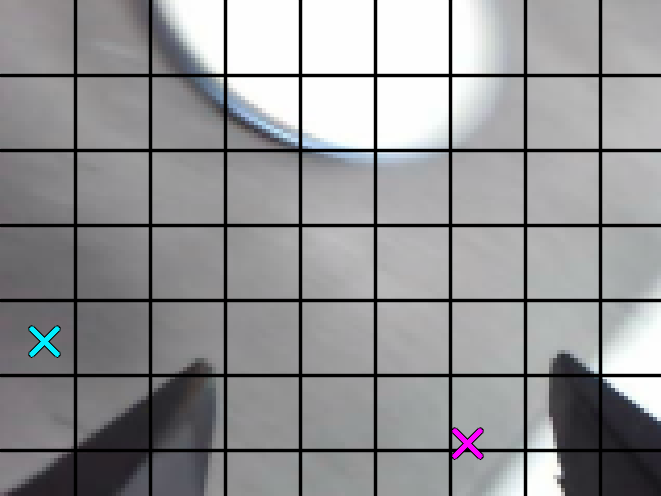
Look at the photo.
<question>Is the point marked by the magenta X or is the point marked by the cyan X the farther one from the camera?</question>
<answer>The point marked by the magenta X</answer>
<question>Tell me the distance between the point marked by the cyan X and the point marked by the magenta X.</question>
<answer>Approximately 210 mm</answer>
